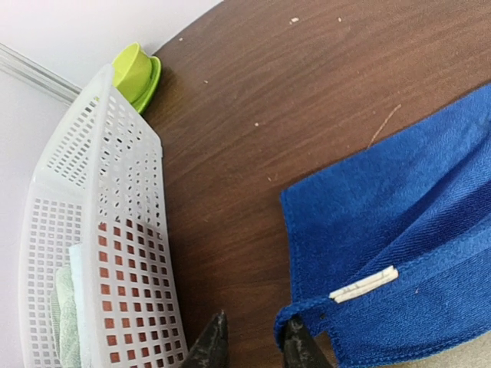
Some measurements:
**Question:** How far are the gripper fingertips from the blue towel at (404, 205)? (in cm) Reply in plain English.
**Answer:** The blue towel at (404, 205) lies roughly 11.8 centimeters from the fingertips.

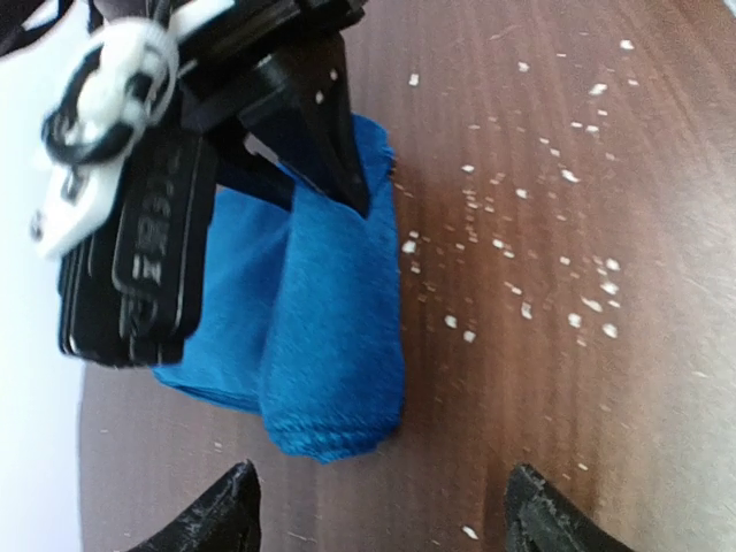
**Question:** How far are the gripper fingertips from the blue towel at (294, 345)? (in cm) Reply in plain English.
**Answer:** The blue towel at (294, 345) lies roughly 5.5 centimeters from the fingertips.

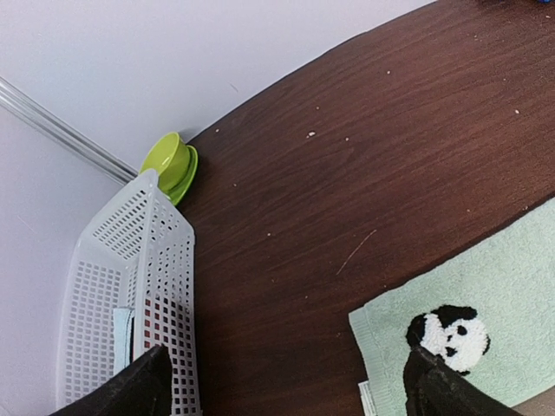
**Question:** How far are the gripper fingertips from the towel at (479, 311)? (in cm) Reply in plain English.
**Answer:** The towel at (479, 311) lies roughly 17.4 centimeters from the fingertips.

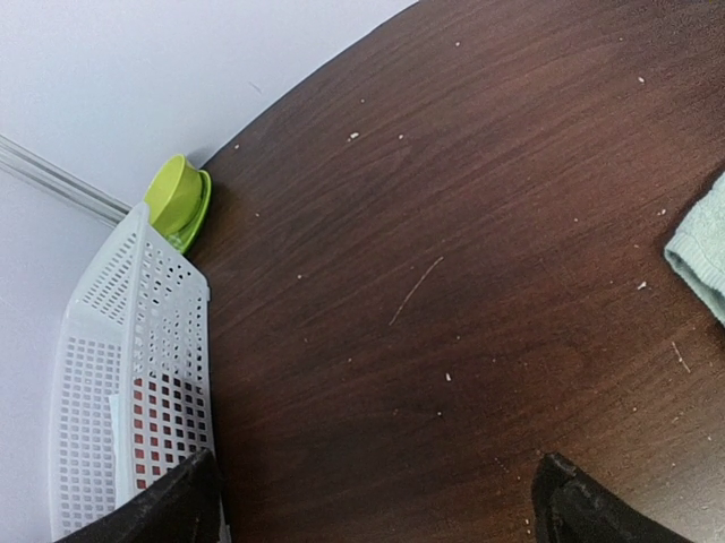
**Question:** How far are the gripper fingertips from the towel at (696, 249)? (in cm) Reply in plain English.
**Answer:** The towel at (696, 249) lies roughly 18.5 centimeters from the fingertips.

